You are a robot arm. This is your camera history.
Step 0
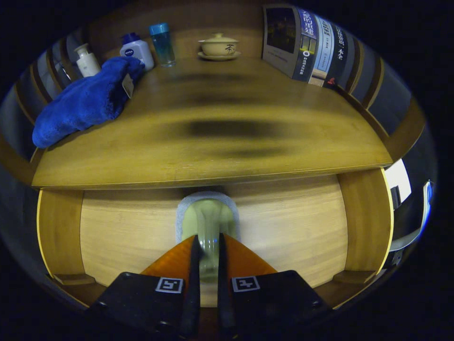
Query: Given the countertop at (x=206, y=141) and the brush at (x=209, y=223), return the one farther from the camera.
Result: the brush
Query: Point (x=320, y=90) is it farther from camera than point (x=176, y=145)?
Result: yes
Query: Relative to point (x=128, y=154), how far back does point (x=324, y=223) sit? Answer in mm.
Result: 92 millimetres
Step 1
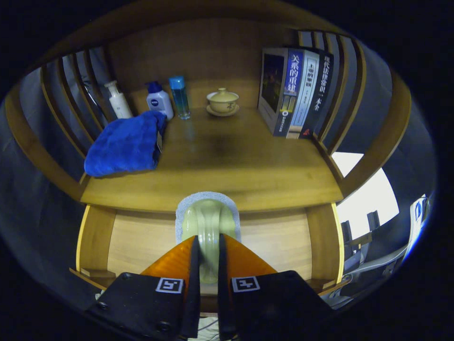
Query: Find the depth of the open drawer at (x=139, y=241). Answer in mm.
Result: 279 millimetres
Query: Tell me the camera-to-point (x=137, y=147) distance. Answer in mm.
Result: 232 millimetres
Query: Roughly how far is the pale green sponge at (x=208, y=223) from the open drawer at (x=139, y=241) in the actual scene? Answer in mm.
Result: 263 millimetres
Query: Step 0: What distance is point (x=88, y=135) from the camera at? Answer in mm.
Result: 120 millimetres
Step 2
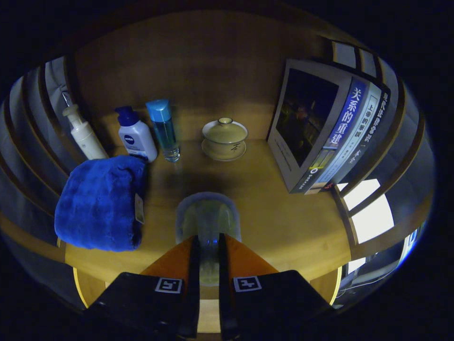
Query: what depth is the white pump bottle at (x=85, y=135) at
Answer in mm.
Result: 187 millimetres
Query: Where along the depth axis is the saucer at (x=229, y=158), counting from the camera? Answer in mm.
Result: 294 millimetres
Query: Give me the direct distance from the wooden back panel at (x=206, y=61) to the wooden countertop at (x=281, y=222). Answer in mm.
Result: 331 millimetres
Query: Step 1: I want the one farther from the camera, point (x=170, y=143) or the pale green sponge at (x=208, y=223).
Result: point (x=170, y=143)
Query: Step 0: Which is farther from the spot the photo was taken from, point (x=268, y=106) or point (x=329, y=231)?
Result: point (x=329, y=231)
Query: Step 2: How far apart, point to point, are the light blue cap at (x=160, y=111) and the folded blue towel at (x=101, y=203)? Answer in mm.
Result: 170 millimetres
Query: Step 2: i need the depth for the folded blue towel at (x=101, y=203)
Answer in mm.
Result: 152 millimetres
